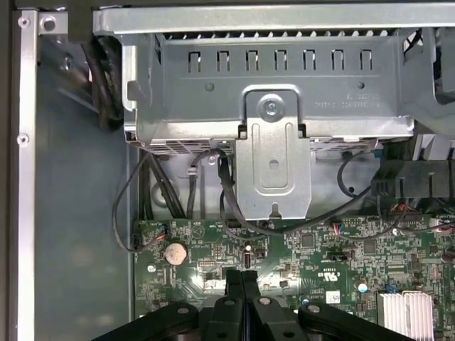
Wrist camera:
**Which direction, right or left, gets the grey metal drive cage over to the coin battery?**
left

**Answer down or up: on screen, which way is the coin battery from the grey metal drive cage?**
down

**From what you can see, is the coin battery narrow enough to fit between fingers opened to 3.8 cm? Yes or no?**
yes

